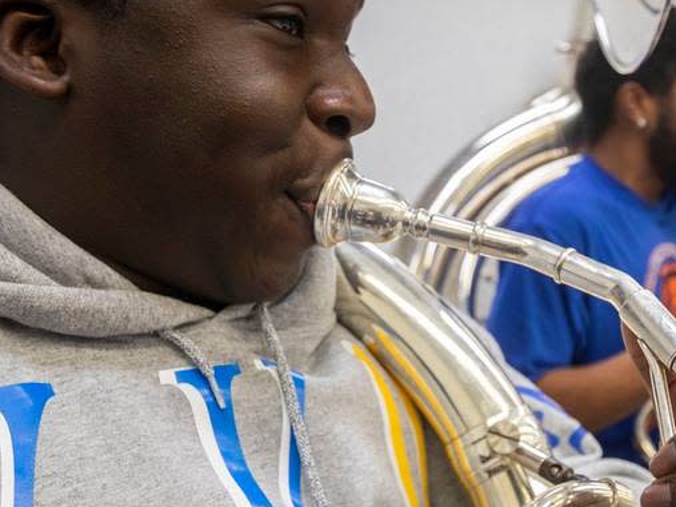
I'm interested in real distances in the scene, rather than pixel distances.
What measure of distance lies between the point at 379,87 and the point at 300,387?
0.39 meters

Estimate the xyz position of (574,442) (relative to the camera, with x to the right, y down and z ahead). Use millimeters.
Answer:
(215, 172, 560)

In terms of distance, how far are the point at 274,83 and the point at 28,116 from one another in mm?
183

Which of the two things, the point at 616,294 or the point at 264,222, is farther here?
the point at 264,222

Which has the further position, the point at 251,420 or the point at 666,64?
the point at 666,64

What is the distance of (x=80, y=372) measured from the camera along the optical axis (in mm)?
465

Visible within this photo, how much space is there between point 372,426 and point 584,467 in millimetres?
182

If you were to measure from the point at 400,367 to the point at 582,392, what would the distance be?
0.38m

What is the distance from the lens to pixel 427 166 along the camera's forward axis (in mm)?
964

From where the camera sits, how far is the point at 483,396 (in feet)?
1.67

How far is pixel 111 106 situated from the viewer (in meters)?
0.48

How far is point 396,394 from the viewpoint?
57 cm

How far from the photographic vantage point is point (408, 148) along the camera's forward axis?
0.93 metres

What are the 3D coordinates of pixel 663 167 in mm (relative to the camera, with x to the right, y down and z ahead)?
(562, -151, 1035)

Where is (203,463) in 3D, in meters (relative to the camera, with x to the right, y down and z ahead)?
(-0.08, 0.14, 0.45)

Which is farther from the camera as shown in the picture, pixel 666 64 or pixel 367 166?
pixel 666 64

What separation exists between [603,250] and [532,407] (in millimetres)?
439

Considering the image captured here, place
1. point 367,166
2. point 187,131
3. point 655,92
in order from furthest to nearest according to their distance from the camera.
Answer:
point 655,92
point 367,166
point 187,131

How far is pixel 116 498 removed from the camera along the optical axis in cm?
42

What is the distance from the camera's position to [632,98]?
1.05 metres

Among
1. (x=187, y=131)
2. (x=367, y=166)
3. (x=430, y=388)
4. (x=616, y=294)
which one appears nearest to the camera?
(x=616, y=294)

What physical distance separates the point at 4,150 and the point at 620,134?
901 millimetres

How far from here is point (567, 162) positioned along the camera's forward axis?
1.02 m
